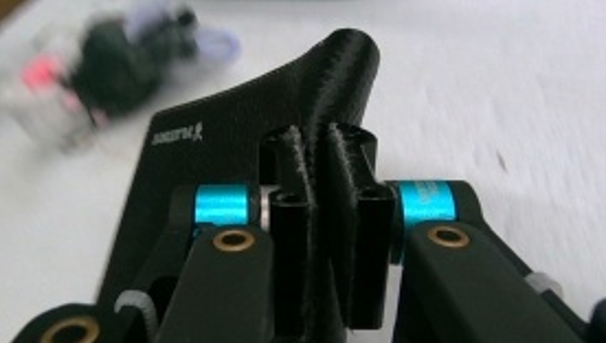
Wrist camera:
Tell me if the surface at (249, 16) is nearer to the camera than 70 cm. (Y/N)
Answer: Y
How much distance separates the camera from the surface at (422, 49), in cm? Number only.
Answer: 23.3
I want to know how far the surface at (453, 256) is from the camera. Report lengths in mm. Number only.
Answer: 71
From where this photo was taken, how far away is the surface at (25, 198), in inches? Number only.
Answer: 11.3
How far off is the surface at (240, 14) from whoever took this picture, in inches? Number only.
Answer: 13.0
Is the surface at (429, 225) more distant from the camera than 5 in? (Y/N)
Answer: N
